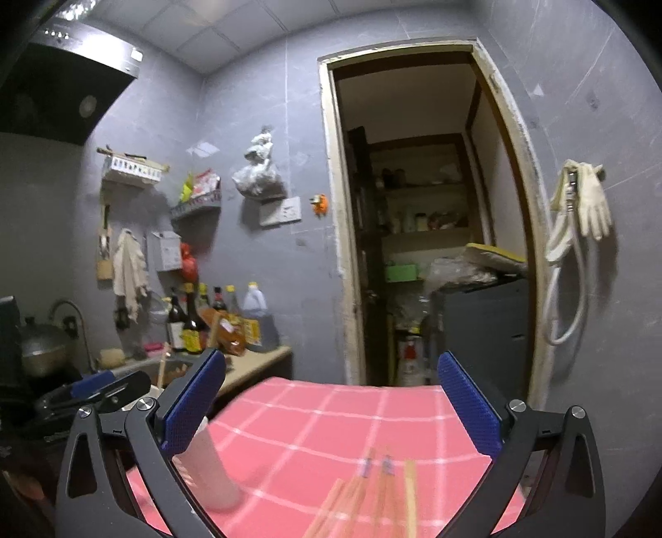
Out of the point at [310, 170] and the point at [502, 152], closest to the camera is the point at [310, 170].
The point at [352, 206] lies at roughly 901 millimeters from the camera.
Comparing how far the point at [434, 332] and the dark cabinet @ [480, 323] are from the camera, the nearer is the dark cabinet @ [480, 323].
The vector from the point at [352, 206] to the point at [434, 332] has a length of 890 millimeters.
